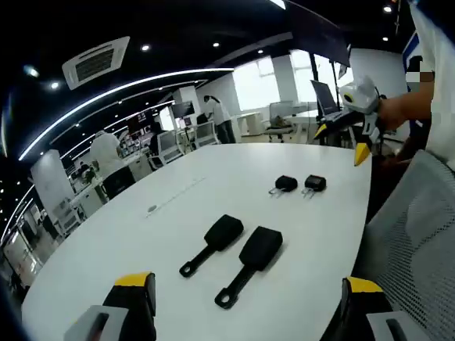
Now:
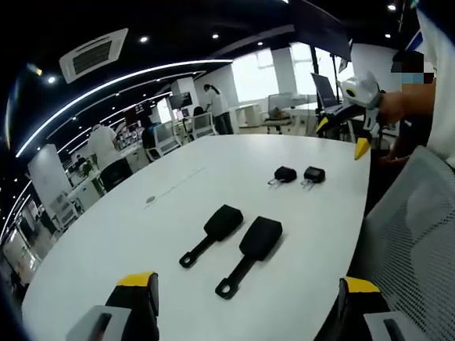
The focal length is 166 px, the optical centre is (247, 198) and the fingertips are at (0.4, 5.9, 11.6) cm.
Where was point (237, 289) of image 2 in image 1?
[236, 299]
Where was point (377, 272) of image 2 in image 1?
[378, 281]
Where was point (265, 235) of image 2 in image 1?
[265, 245]
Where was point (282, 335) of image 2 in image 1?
out of view
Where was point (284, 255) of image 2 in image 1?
[283, 265]
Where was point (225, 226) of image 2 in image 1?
[225, 236]
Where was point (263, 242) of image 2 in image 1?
[263, 252]
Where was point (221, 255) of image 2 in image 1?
[221, 265]
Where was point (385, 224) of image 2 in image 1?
[386, 231]
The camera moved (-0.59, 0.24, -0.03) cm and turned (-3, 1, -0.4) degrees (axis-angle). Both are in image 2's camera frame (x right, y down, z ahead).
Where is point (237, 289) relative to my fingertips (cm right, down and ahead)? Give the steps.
In image 1: (236, 299)
Lens distortion: too large to triangulate
Depth by eye ≈ 22.3 cm
Right of the camera ≈ -1.6 cm
Down from the camera ≈ 13.8 cm
Offset = (right, down, depth) − fingertips = (-1.6, 13.8, 22.3) − (0.4, 5.9, 11.6) = (-2.0, 7.9, 10.7) cm
Between the fingers? no
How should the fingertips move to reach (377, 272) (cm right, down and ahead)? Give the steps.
In image 1: (378, 281)
Lens distortion: too large to triangulate
Depth by eye ≈ 17.2 cm
Right of the camera ≈ 19.4 cm
Down from the camera ≈ 11.1 cm
Offset = (right, down, depth) − fingertips = (19.4, 11.1, 17.2) − (0.4, 5.9, 11.6) = (19.0, 5.2, 5.6) cm
Between the fingers? no
